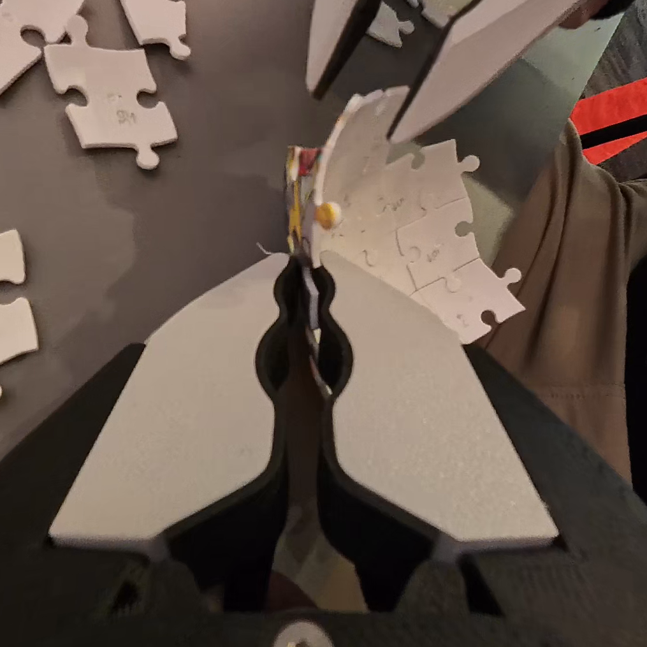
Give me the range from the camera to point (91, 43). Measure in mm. ~133 mm
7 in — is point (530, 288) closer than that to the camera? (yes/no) no
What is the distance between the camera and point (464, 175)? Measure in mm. ~229 mm
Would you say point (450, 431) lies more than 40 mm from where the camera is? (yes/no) yes
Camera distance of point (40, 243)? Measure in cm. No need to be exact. ~12 cm
